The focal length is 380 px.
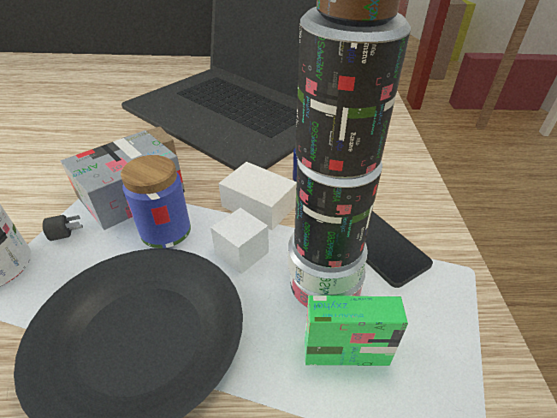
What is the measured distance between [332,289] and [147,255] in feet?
0.73

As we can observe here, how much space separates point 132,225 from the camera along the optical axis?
52.0 cm

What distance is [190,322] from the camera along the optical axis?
40.3 centimetres

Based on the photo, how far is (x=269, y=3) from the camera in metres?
0.74

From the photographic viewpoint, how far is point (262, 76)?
0.81m

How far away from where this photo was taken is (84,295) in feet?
1.37

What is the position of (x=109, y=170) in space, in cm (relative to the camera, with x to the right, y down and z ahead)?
(-21.9, -4.9, 50.4)

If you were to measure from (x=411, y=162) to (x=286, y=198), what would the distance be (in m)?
0.26

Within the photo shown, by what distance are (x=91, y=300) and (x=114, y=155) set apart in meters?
0.21

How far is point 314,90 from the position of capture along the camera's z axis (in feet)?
0.85

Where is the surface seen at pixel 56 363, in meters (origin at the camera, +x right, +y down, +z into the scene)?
(-0.212, 0.148, 0.364)

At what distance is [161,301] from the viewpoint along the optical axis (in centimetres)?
42.3

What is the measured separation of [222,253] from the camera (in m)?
0.47

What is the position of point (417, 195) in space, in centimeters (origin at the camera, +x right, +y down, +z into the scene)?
(21.4, -2.0, 57.0)

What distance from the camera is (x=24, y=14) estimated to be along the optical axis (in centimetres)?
93.2

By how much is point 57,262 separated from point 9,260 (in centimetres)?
4.9

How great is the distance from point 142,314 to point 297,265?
178 mm
